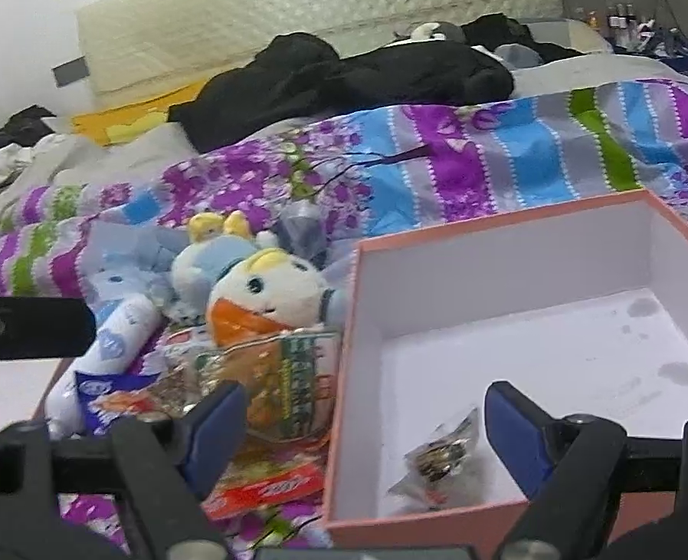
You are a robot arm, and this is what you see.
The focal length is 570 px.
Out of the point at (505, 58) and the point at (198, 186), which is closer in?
point at (198, 186)
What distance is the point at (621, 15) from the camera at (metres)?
1.89
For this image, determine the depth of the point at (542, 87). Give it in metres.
1.07
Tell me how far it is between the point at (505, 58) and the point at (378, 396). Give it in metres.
1.12
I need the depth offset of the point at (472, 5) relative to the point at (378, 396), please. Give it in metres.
1.35
